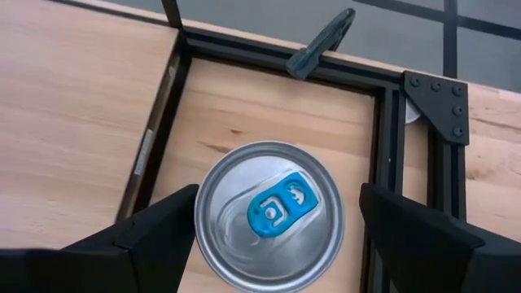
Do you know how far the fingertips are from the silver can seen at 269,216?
2 cm
